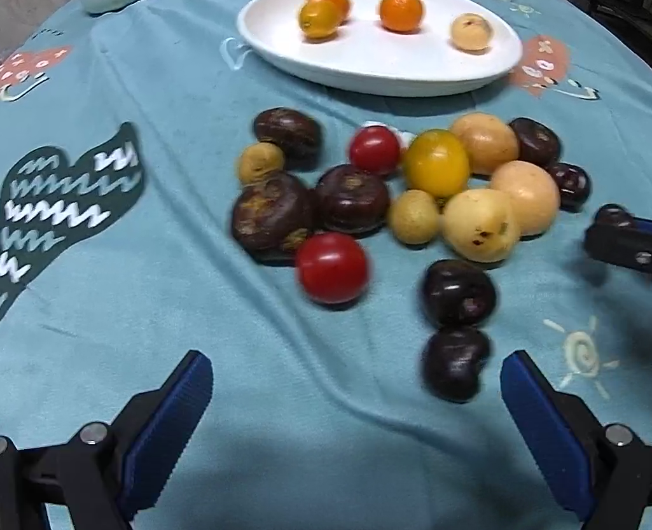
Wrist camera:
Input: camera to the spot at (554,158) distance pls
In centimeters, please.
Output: 22.1 cm
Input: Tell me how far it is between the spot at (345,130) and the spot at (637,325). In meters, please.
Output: 0.217 m
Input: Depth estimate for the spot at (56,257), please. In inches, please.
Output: 7.5 in
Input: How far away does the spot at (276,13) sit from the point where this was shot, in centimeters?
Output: 32.7 cm
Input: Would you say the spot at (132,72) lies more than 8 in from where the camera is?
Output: Yep
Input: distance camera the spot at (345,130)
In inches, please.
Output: 9.7 in
